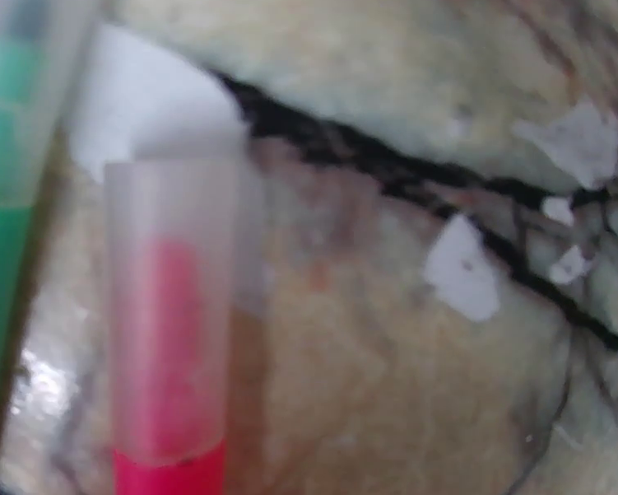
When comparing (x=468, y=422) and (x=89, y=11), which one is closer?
(x=89, y=11)

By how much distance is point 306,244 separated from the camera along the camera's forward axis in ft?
0.242

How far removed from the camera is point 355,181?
7.3 cm

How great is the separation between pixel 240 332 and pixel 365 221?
0.075 feet

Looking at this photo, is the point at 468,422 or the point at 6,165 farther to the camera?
the point at 468,422

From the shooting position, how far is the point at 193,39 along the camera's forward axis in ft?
0.220

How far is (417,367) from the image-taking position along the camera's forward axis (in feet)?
0.261

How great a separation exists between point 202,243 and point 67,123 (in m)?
0.025

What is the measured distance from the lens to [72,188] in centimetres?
6.7

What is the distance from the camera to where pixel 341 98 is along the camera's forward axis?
2.80 inches

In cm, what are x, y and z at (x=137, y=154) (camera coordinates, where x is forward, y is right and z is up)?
(6.8, -2.1, 1.2)

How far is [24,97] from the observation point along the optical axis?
5.7 cm

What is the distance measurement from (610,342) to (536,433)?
21 millimetres

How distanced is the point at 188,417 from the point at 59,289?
2.5 cm

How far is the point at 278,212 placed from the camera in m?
0.072

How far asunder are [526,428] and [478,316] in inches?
0.94

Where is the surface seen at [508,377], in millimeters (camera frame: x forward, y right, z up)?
(82, 33, -19)

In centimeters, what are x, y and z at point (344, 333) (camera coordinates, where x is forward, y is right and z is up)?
(7.7, 0.5, -1.2)

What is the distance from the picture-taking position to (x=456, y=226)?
77 mm

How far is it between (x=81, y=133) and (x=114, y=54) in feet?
0.037

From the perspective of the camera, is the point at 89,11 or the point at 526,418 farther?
the point at 526,418
